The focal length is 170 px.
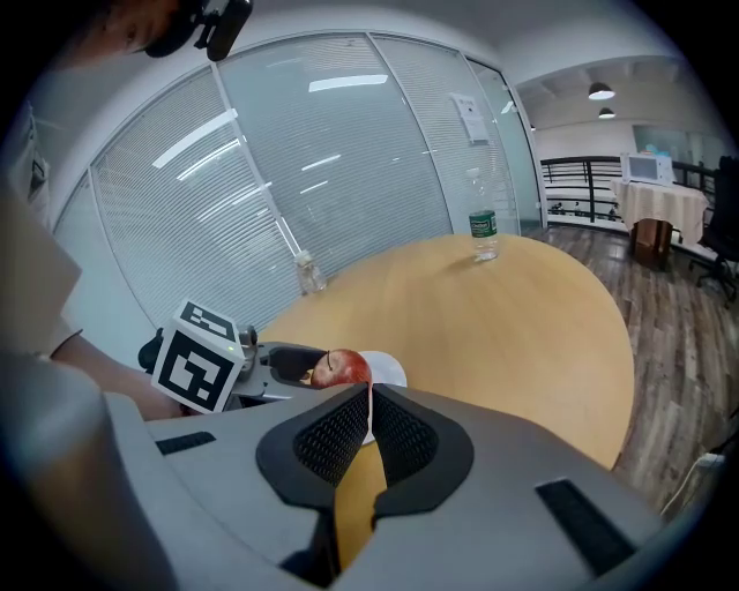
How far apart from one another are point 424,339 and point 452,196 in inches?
51.37

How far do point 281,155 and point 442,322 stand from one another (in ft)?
3.502

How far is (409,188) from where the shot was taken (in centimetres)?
100.8

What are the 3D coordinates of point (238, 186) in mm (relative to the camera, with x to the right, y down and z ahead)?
(-677, -566, 674)

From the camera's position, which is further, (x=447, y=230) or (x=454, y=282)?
(x=447, y=230)

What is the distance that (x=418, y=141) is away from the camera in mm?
924

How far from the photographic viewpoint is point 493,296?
0.287 m

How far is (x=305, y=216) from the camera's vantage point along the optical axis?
2.796 feet

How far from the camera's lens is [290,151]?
2.333 feet

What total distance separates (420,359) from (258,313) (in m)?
0.972

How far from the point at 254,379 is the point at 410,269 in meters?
0.498

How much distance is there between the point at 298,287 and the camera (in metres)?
0.948

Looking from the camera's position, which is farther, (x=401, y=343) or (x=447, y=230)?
(x=447, y=230)

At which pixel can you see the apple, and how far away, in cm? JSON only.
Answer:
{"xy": [342, 368], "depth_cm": 19.3}

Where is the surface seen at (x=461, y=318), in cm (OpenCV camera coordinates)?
(15.6, 3.6, 28.0)

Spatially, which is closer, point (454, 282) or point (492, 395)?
point (492, 395)

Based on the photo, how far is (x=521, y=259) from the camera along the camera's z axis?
338 millimetres

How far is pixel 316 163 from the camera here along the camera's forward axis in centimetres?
78.0
